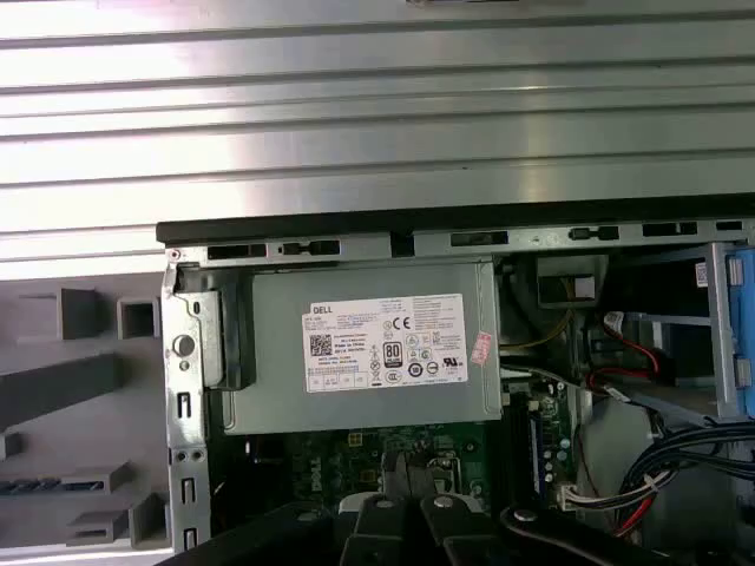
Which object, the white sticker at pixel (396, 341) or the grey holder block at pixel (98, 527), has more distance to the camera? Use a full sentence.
Measured from the camera, the farther of the white sticker at pixel (396, 341) and the grey holder block at pixel (98, 527) is the grey holder block.
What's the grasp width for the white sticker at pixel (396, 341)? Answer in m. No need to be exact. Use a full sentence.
The real-world width of the white sticker at pixel (396, 341) is close to 0.04 meters.
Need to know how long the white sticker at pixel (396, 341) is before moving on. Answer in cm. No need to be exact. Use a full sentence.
The span of the white sticker at pixel (396, 341) along its longest direction is 8 centimeters.
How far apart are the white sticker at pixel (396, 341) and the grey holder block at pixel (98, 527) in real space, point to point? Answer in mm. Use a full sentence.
From the white sticker at pixel (396, 341) to the grey holder block at pixel (98, 527) it is 291 millimeters.
